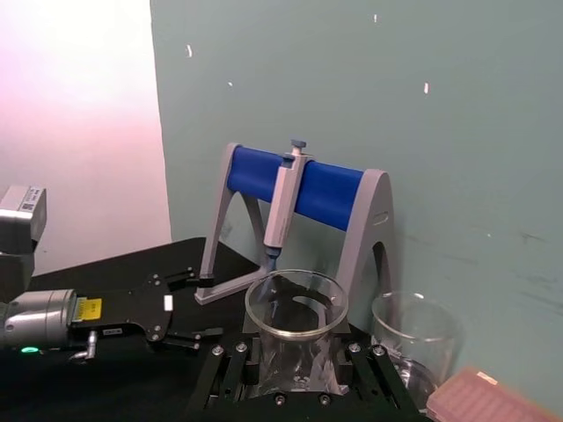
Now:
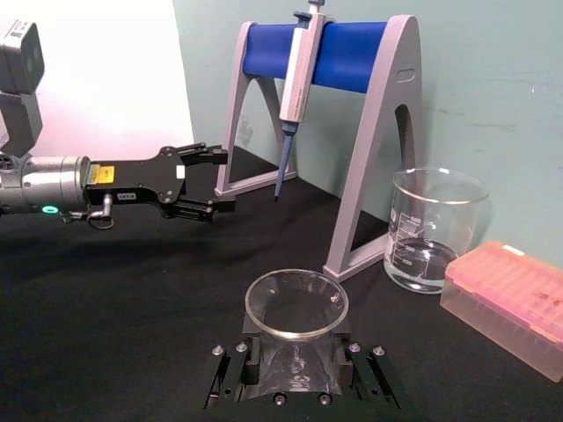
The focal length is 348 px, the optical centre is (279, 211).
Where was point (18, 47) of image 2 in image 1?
[29, 218]
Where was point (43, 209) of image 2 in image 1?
[22, 350]
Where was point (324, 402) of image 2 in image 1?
on the gripper
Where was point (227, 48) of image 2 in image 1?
[209, 151]
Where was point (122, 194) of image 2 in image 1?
[108, 330]
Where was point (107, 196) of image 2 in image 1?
[93, 333]
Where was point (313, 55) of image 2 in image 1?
[296, 189]
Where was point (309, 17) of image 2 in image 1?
[292, 158]
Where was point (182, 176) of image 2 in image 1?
[170, 307]
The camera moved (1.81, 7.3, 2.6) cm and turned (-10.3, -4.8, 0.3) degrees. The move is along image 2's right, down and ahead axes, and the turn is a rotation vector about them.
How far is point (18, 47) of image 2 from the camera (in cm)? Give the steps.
Match in image 1: (29, 218)
Lens distortion: small
Without the rotation = (29, 218) rotated by (10.3, 4.8, -0.3) degrees = (68, 157)
Parallax in y = 157 - 47 = 110 px
Pixels from centre = 157 - 211 = -54 px
Depth = (focal length * move down - pixels from centre * move ahead) / parallax = (348 * 7.3 - (-54) * 2.6) / 110 = (2540.4 - (-140.4)) / 110 = 2680.8 / 110 = 24.4 cm
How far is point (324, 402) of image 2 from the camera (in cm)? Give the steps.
Match in image 1: it moves with the camera, so can't triangulate
Depth ≈ 10.4 cm
